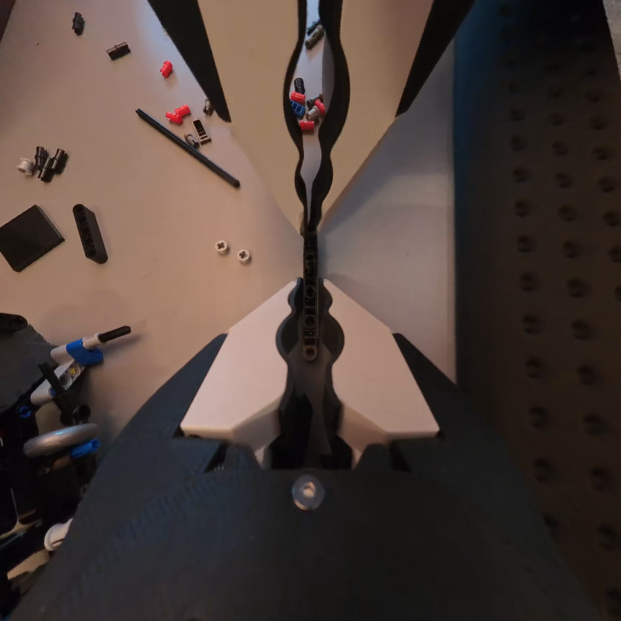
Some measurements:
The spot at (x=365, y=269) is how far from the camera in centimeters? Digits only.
15.7

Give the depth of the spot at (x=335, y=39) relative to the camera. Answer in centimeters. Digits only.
7.5

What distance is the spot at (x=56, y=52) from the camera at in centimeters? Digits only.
20.0

